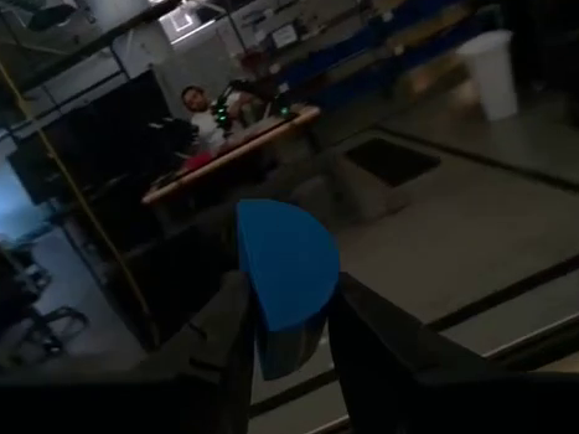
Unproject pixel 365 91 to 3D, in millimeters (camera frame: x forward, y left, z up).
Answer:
(4115, -754, 1269)

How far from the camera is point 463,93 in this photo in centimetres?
411.9

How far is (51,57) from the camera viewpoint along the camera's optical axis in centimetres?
347.6

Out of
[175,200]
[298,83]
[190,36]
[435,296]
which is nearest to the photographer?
[435,296]

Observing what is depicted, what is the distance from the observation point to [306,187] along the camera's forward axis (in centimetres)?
316.9

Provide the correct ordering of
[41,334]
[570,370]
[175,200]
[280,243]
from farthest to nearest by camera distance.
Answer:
[41,334]
[175,200]
[570,370]
[280,243]

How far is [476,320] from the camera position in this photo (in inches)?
64.39

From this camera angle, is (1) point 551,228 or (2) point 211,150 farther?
(2) point 211,150

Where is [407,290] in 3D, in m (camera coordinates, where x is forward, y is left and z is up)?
(1.974, -0.564, -0.357)

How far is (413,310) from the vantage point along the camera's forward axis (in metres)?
1.837

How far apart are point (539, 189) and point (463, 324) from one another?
1.089 metres

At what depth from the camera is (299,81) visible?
155.00 inches

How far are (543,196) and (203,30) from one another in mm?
3071

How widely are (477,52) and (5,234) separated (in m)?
4.111

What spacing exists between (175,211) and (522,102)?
9.426 feet

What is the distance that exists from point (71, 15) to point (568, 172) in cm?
398.0

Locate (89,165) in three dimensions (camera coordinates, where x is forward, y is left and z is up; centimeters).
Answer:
(314.7, 162.3, 41.8)

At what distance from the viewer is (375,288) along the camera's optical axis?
2103 millimetres

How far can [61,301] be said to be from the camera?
353.1 cm

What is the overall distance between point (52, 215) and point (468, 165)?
3.179m

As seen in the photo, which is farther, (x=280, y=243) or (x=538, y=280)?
(x=538, y=280)

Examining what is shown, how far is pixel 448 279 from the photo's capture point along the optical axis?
6.338 ft

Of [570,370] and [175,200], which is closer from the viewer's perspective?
[570,370]
